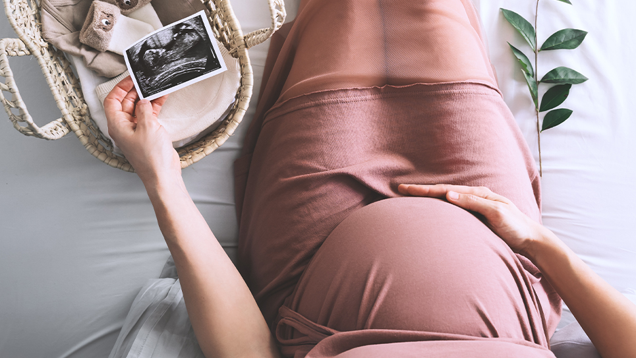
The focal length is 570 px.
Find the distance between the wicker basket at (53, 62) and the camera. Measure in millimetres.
681
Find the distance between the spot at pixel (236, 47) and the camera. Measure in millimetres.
709
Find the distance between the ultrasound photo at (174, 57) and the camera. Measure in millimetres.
682
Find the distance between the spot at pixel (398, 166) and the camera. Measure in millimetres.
665
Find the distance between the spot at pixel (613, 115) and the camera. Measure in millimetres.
863
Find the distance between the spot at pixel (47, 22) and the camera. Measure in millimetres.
675
